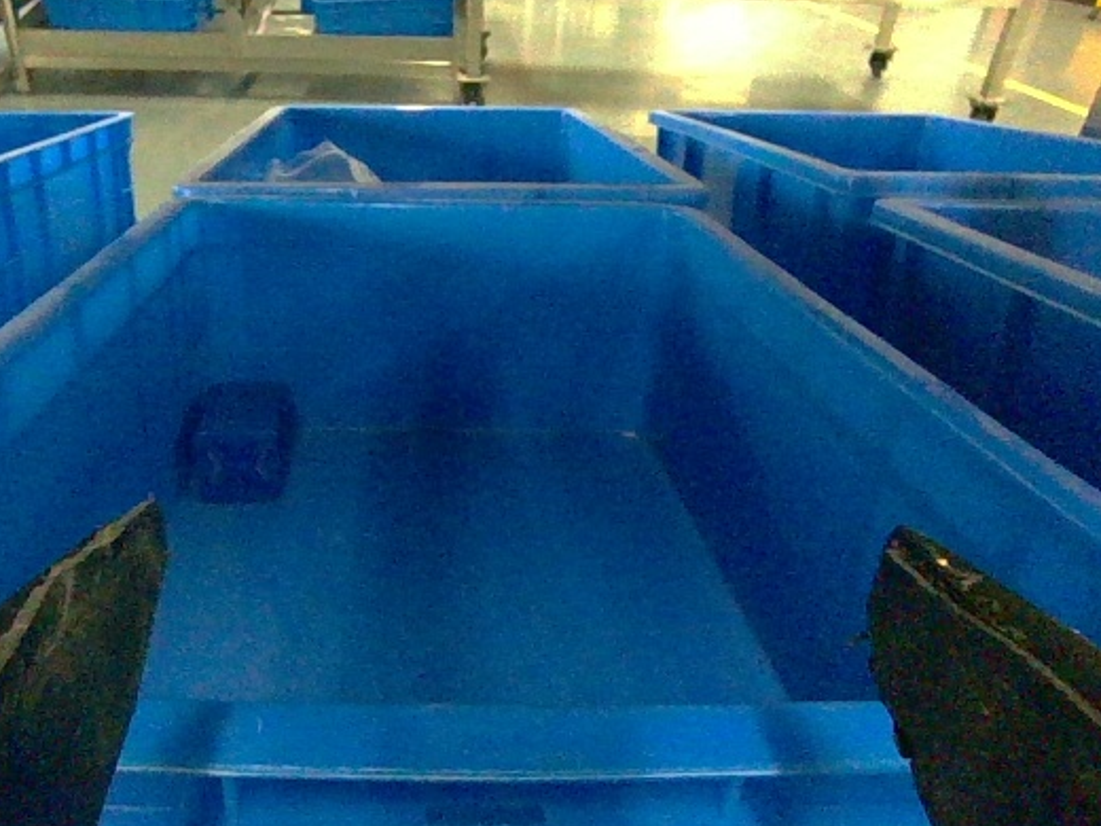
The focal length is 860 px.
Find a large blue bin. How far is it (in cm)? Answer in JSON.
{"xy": [513, 145], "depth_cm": 97.1}
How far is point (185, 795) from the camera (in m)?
0.150
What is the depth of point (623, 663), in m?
0.385
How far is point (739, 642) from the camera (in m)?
0.393
